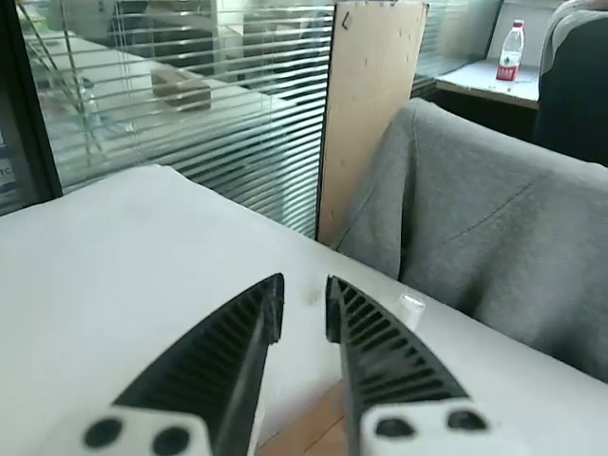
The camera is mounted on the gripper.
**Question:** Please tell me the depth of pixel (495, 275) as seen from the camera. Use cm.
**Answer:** 50 cm

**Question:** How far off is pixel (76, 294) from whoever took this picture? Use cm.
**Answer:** 48 cm

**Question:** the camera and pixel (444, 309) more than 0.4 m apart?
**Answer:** yes

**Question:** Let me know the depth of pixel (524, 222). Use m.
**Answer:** 0.45 m

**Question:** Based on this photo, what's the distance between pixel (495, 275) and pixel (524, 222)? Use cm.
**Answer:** 8 cm

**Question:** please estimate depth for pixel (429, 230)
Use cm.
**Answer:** 53 cm

